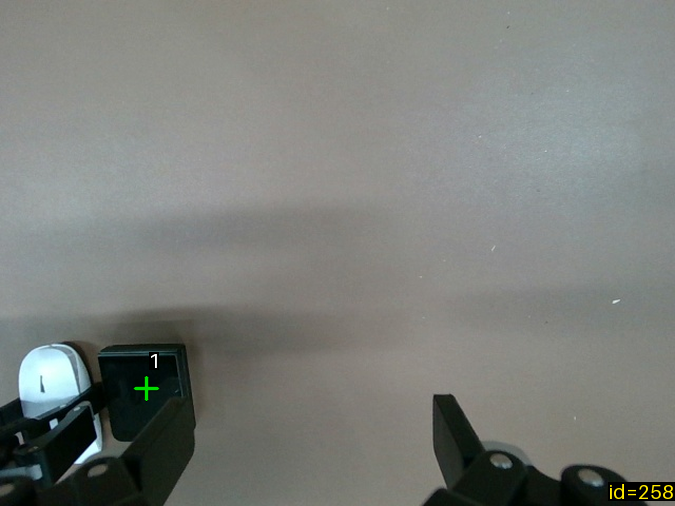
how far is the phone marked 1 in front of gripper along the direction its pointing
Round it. 17 cm
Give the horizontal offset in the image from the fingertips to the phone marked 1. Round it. Left: 15 cm
